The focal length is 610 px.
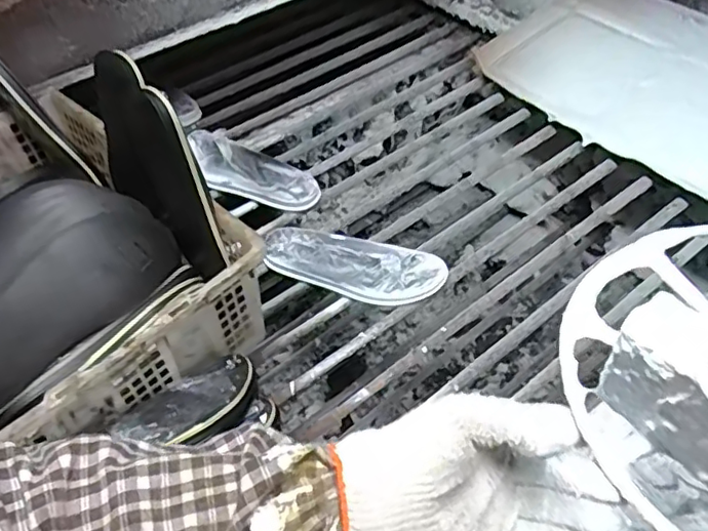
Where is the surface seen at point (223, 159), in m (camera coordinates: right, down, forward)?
(-0.223, -0.181, 1.046)

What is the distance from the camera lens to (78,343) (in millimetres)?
650

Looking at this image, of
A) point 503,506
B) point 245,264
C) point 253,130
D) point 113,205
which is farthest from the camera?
point 253,130

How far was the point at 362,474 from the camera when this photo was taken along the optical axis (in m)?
0.340

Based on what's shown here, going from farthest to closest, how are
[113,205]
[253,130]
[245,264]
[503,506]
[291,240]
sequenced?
[253,130] → [291,240] → [113,205] → [245,264] → [503,506]

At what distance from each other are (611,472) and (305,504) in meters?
0.193

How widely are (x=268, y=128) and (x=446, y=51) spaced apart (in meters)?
0.457

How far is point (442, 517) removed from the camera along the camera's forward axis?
34.2 cm

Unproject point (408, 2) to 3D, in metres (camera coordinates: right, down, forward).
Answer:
(0.128, -0.612, 1.426)

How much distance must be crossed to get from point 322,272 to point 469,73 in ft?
2.145

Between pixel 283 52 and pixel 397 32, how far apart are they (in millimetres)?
266

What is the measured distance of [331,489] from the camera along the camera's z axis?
338 mm

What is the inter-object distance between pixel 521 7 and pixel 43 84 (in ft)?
3.026

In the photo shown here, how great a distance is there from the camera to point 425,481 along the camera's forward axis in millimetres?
333

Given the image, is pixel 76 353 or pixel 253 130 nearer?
pixel 76 353

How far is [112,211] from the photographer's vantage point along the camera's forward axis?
683 mm

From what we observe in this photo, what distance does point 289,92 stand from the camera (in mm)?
1273

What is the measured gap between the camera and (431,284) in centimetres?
85.5

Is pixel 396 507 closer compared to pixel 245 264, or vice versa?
pixel 396 507

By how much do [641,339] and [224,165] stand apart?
824 mm

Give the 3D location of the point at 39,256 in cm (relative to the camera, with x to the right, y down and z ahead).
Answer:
(-32.2, -0.9, 62.8)

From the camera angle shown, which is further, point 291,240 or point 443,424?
point 291,240

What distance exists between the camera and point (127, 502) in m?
0.329
